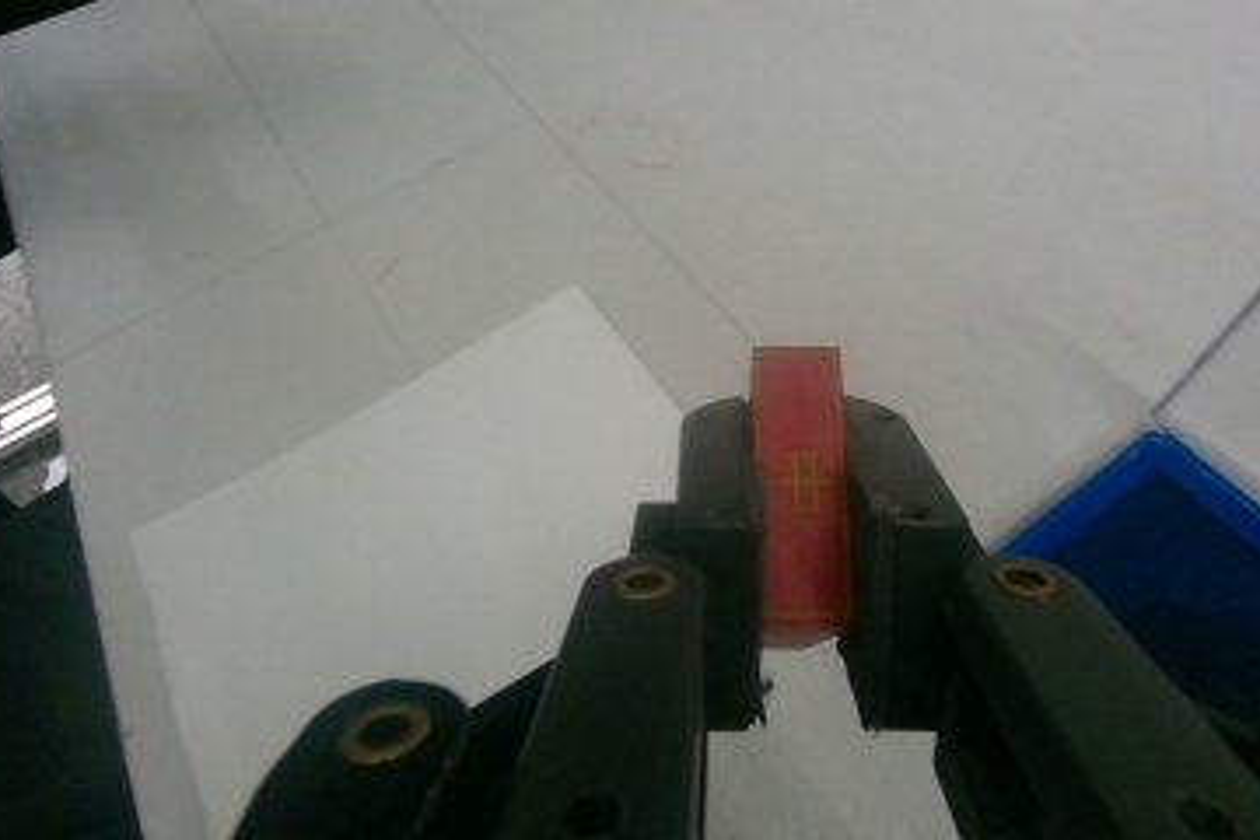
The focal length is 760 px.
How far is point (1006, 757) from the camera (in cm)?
6.2
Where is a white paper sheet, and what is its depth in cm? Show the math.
Location: (390, 558)
Edges: (173, 690), (674, 410)
Apparent size = sqrt((674 - 173)^2 + (690 - 410)^2) = 574 px
Actual size: about 14.9 cm
Distance = focal length * actual size / apparent size = 760 * 14.9 / 574 = 19.7 cm
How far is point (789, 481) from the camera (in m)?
0.09
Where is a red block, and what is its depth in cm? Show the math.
Location: (796, 372)
Edges: (795, 349), (809, 643)
Apparent size = sqrt((809 - 795)^2 + (643 - 349)^2) = 294 px
Actual size: about 3.6 cm
Distance = focal length * actual size / apparent size = 760 * 3.6 / 294 = 9.3 cm
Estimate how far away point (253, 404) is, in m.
0.25
